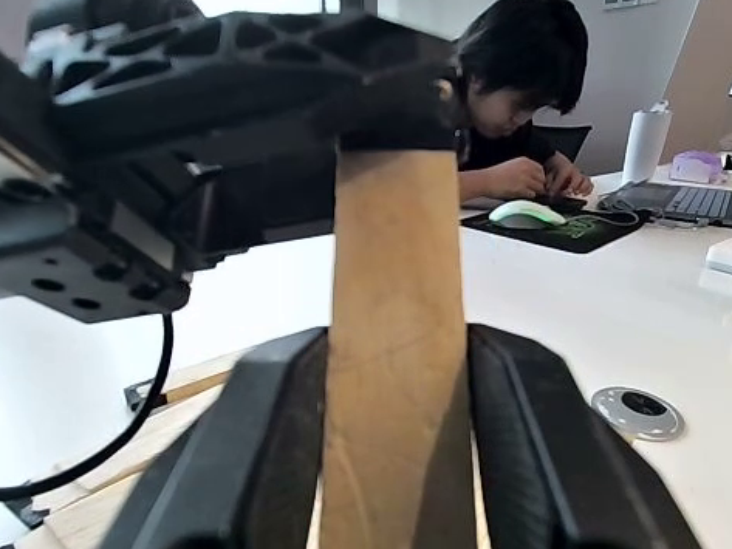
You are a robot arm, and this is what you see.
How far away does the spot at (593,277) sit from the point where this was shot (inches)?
It's 22.5 in away.

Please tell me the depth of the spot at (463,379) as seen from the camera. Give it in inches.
Maybe 3.5 in.

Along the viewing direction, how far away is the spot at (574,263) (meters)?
The camera is 0.624 m from the spot at (574,263).

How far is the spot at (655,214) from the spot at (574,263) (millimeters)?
It's about 329 mm.

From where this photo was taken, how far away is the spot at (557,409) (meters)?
0.063 m from the camera.

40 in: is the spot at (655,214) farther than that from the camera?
No

